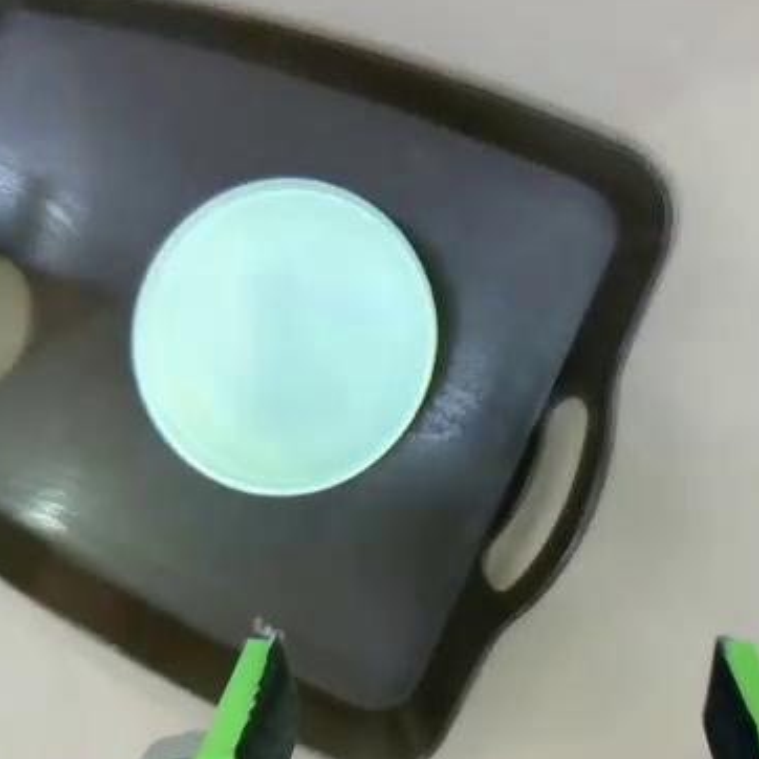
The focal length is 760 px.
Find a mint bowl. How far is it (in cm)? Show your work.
Location: (284, 334)
Edges: (284, 179), (284, 495)
Size in pixels = 495 - 179 = 316 px
True size ≈ 11.4 cm
Distance from the camera = focal length · true size / size in pixels = 760 · 11.4 / 316 = 27.4 cm
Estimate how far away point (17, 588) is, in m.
0.312
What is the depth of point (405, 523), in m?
0.321
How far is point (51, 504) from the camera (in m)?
0.332
